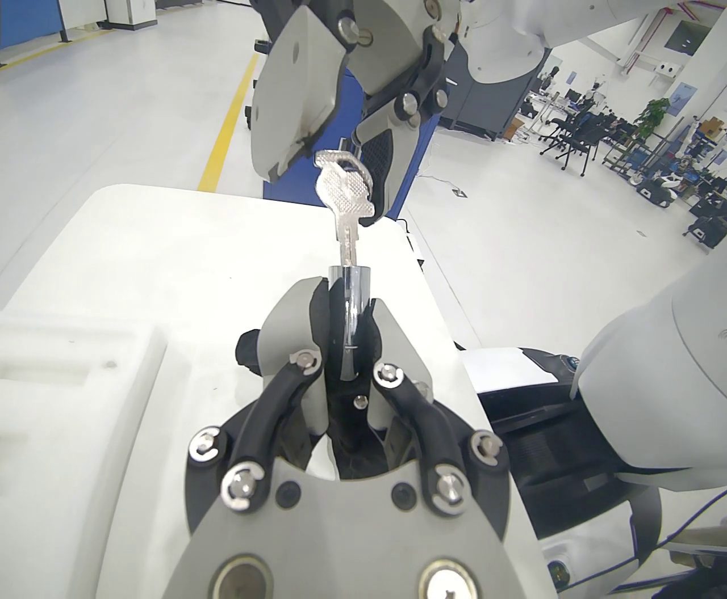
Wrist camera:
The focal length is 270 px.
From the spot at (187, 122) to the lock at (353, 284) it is 9 ft.
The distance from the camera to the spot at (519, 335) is 5 ft.
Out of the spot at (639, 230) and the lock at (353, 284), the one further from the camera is the spot at (639, 230).
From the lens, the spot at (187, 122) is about 7 ft away.
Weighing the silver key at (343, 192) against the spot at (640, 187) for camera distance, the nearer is the silver key at (343, 192).
